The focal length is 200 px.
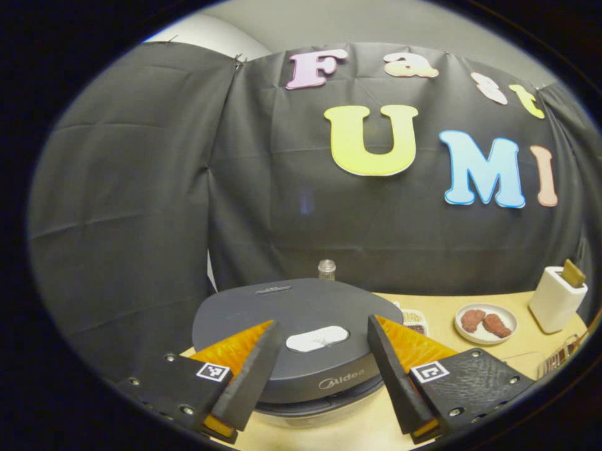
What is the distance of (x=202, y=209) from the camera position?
820 mm

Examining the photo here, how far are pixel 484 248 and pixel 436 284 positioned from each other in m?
0.242

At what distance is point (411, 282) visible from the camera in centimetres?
62.2

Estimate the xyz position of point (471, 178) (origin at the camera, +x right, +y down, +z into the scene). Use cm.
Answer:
(58.6, -19.5, 49.3)

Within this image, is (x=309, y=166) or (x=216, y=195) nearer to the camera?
(x=309, y=166)

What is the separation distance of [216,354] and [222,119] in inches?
42.65

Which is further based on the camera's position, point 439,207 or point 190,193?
point 190,193

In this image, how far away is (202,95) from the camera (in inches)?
28.73

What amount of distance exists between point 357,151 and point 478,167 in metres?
0.462

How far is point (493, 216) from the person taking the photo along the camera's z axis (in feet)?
1.528

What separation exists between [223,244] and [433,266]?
88.9 centimetres

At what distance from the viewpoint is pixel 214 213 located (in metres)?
0.855

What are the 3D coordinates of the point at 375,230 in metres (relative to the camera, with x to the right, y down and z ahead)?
(0.258, 0.018, 0.655)

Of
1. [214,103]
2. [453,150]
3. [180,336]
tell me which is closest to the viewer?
[453,150]

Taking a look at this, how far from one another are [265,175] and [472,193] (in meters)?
0.794

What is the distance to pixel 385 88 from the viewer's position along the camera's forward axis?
57.3 centimetres

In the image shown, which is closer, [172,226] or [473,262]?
[473,262]

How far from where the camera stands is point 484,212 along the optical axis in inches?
18.99

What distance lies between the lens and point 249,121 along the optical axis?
0.796 metres

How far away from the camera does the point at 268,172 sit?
779mm

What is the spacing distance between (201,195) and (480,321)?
3.707 ft

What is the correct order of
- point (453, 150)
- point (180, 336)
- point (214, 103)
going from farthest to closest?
point (214, 103), point (180, 336), point (453, 150)

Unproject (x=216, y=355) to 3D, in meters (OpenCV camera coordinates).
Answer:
(-0.056, 0.091, 0.092)
